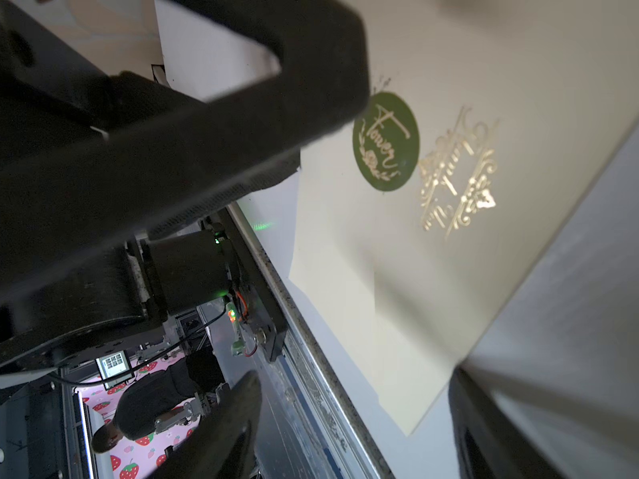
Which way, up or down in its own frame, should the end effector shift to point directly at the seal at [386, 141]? Up
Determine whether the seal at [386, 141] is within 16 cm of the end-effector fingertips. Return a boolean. True
